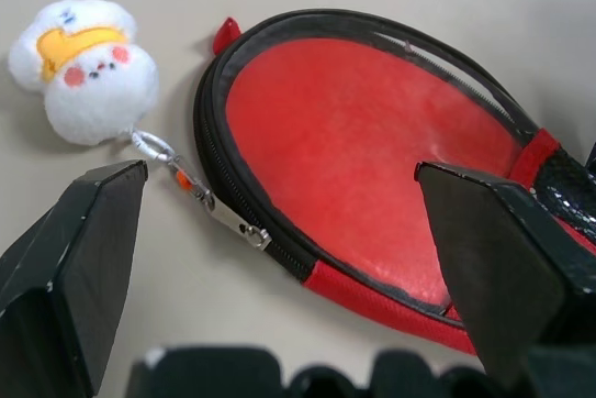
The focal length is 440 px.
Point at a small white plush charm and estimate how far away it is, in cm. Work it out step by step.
Pixel: (77, 54)
Edge pixels: (43, 9), (134, 125)
Size in the image = √((134 − 43)² + (125 − 9)²) = 147 px
Real size ≈ 6.2 cm
Depth = focal length × real size / size in the image = 440 × 6.2 / 147 = 18.6 cm
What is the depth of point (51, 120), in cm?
17.4
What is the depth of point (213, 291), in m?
0.16
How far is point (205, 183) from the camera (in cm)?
18.9
